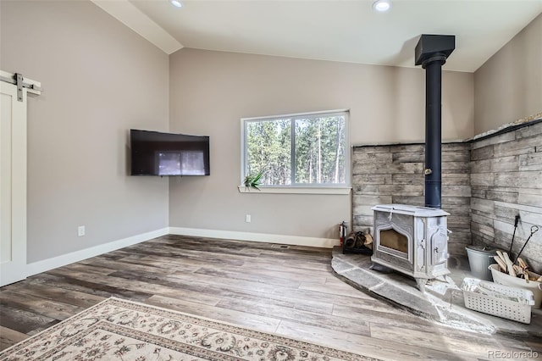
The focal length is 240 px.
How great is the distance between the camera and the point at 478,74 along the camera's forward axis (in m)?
3.15

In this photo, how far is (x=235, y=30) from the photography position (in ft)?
11.2

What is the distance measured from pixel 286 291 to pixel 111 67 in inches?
157

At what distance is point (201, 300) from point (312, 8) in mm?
3166

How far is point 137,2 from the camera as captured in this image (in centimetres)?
330

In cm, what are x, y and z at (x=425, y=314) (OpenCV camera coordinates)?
(120, 104, 187)

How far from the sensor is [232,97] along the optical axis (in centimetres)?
429

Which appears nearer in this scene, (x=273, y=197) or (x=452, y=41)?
(x=452, y=41)

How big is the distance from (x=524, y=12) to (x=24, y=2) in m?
5.02

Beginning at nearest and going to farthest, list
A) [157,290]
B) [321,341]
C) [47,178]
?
[321,341] < [157,290] < [47,178]

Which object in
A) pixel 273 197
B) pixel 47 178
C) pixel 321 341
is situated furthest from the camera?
pixel 273 197

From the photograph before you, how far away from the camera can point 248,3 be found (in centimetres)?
275

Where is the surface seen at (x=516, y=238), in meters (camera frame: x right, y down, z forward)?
(2.37, 0.56, 2.32)

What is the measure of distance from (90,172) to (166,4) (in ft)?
8.14

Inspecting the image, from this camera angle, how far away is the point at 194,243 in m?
4.02

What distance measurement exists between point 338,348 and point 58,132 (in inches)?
148

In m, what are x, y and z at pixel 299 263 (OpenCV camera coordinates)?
(0.36, 1.07, 3.09)

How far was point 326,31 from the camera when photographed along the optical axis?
9.80 feet

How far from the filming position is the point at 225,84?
4.32 meters

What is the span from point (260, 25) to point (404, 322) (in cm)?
357

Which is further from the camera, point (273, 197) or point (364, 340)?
point (273, 197)

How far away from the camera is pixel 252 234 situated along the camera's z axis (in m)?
4.17

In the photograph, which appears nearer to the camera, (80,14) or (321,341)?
(321,341)
